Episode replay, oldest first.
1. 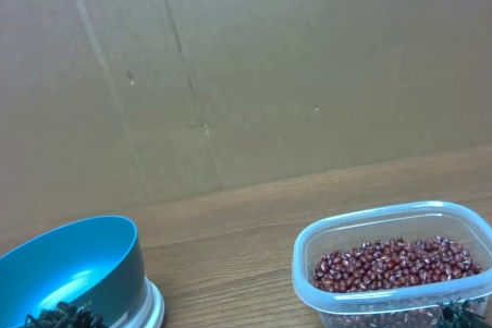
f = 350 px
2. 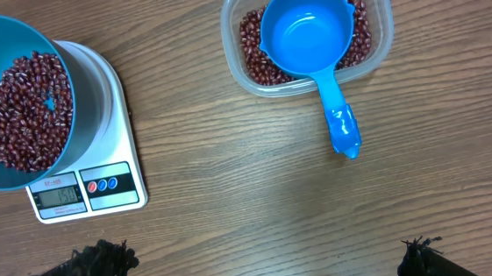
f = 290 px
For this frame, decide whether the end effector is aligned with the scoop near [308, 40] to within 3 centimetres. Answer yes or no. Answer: no
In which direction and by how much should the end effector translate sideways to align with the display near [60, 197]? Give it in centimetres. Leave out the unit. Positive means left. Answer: 26.7
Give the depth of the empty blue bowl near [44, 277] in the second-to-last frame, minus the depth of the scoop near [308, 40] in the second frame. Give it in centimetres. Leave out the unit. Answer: 7.5
